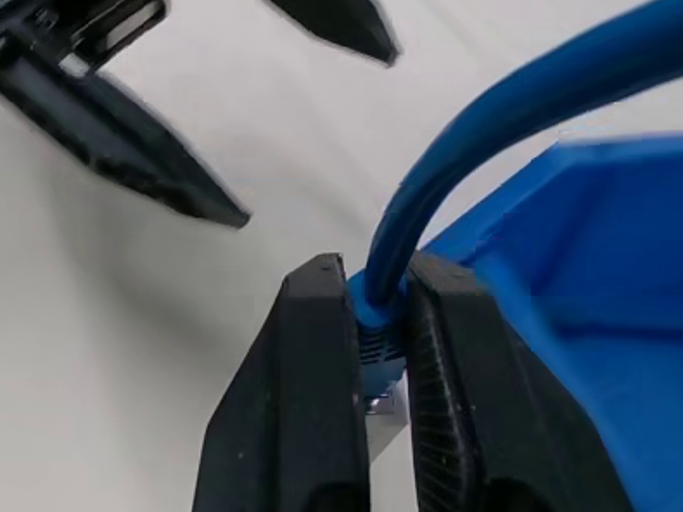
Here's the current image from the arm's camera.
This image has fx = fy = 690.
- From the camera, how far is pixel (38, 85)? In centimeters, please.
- ~16.3 centimeters
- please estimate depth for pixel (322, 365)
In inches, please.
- ~2.7 inches
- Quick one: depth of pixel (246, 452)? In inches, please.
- ~2.5 inches
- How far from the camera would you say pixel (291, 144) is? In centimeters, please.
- ~31.2 centimeters
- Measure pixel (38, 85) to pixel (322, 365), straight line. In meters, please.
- ~0.131 meters
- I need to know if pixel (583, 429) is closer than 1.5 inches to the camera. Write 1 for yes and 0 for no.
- 0
